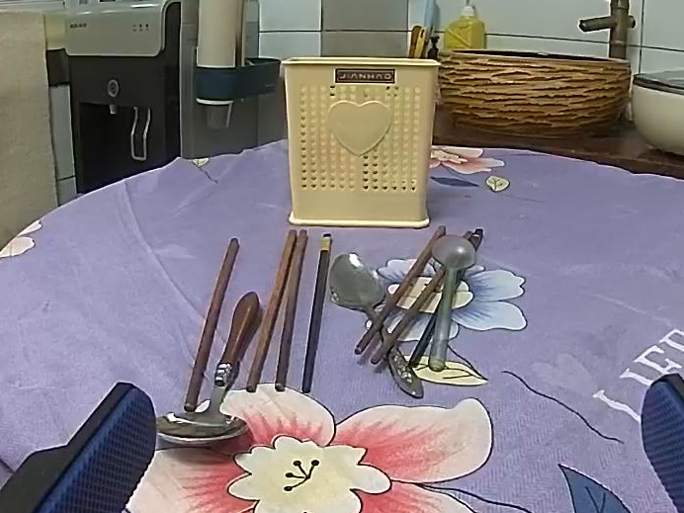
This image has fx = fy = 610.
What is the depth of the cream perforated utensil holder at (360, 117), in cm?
56.7
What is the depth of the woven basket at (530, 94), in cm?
109.2
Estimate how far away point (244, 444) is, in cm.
26.5
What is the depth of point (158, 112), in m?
1.06
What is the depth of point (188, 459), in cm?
25.2
